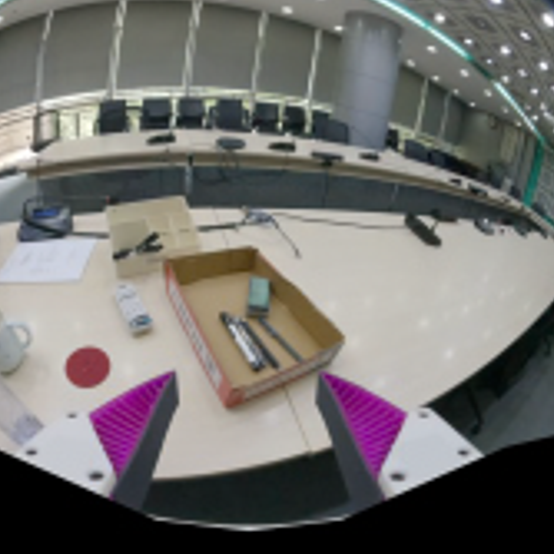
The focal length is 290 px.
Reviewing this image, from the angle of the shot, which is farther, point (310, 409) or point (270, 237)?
point (270, 237)

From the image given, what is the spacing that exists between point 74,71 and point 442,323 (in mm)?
5583

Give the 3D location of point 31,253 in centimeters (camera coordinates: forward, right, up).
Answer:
(60.1, -69.4, 6.0)

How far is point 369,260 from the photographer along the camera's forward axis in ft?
2.930

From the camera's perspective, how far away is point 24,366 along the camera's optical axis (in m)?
0.355

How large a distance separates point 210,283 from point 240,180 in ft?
5.008

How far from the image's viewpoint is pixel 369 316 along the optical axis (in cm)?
66.8

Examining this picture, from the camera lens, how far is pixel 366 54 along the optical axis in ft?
10.398

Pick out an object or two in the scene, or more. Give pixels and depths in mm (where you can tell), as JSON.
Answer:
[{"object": "pale wooden table", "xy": [409, 296], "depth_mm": 767}, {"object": "shallow cardboard tray", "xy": [230, 323], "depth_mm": 548}, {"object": "clear cup-like container", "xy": [8, 343]}, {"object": "long conference table", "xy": [343, 170], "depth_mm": 2189}, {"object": "round red disc", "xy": [91, 369], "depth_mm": 407}]

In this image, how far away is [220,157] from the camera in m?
1.823

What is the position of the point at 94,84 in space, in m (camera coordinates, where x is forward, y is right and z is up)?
(3.280, -2.974, 3.231)

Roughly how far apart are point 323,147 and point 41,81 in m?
4.764

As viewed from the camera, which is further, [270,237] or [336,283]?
[270,237]

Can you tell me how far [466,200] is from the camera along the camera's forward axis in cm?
340.6

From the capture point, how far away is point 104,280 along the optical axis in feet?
1.959

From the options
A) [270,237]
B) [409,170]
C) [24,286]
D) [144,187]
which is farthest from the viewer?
[409,170]

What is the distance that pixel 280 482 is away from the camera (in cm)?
103.9

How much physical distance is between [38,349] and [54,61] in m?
5.307
